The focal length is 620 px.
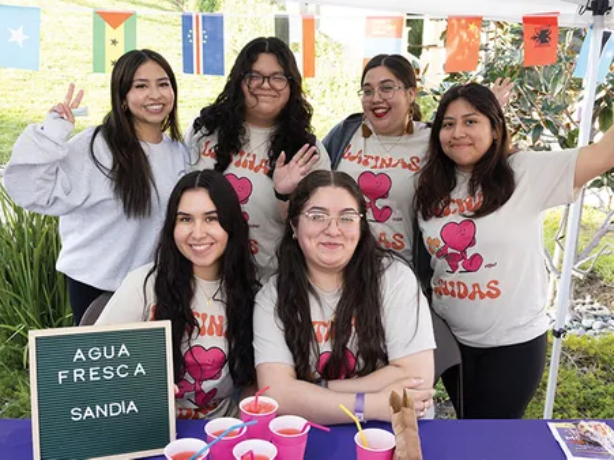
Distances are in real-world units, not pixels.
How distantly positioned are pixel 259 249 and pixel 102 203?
583mm

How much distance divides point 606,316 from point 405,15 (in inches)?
124

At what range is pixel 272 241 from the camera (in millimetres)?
2327

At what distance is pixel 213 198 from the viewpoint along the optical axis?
180 centimetres

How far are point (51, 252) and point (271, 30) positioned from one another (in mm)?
5739

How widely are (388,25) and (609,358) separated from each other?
273 cm

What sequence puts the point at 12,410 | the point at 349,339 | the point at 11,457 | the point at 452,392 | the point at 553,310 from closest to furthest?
the point at 11,457 < the point at 349,339 < the point at 452,392 < the point at 12,410 < the point at 553,310

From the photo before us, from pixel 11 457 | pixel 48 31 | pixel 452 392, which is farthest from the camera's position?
pixel 48 31

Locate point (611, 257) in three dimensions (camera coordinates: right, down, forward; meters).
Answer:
(2.84, 0.26, 5.75)

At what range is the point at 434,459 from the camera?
4.57 feet

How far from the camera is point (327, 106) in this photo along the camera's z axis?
912 cm

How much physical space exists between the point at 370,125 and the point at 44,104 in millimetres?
9966

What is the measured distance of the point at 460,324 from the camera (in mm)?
2139

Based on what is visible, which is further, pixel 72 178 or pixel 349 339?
pixel 72 178

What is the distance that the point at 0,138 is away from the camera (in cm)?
991

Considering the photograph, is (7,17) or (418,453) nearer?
(418,453)

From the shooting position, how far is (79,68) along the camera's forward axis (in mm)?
10935

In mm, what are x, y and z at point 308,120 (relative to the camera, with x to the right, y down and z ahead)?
(5, -425, 2396)

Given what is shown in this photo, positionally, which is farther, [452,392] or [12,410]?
[12,410]

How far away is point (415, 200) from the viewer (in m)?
2.21

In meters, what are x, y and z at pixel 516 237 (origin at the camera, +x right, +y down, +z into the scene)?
(0.70, 0.02, 2.04)

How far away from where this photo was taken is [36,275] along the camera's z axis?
3.37m

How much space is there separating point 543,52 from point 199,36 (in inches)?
60.2
